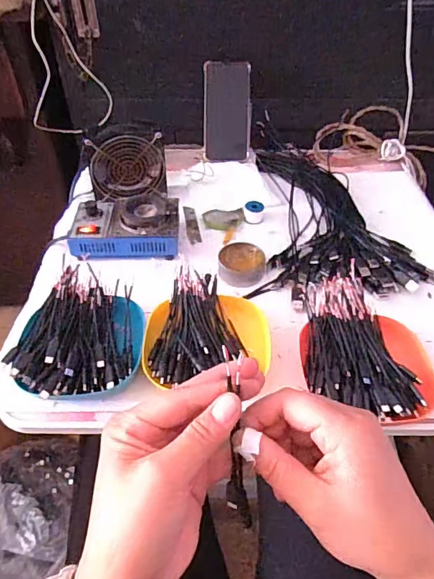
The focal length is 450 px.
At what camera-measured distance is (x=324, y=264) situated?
1.976 feet

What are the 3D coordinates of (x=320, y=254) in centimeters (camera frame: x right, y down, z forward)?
(14.3, -4.8, 62.0)

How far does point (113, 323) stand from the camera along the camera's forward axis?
524mm

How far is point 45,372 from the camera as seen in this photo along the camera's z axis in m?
0.452

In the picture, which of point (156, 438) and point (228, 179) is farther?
point (228, 179)

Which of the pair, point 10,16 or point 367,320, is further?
point 10,16

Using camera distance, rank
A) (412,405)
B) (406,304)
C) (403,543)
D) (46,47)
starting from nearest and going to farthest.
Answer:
(403,543), (412,405), (406,304), (46,47)

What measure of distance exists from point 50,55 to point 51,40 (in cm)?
2.3

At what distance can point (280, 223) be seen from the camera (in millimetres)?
699

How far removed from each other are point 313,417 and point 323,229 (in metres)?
0.466

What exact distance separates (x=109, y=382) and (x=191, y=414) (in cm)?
22.5

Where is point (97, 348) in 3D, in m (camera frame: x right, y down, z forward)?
(-0.132, 0.065, 0.493)

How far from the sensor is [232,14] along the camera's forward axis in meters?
0.753

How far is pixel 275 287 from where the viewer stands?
1.950ft

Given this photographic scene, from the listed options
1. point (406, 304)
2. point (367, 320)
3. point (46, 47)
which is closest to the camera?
point (367, 320)

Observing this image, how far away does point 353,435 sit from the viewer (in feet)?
0.788

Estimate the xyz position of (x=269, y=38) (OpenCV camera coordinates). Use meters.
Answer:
(0.091, -0.433, 0.774)

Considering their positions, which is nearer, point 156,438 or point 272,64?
point 156,438

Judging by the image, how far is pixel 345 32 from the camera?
767 mm

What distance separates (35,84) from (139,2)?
0.232 meters

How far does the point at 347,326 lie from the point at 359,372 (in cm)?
5.8

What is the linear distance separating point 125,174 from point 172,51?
24.7 cm

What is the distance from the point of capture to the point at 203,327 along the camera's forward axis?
0.504 m
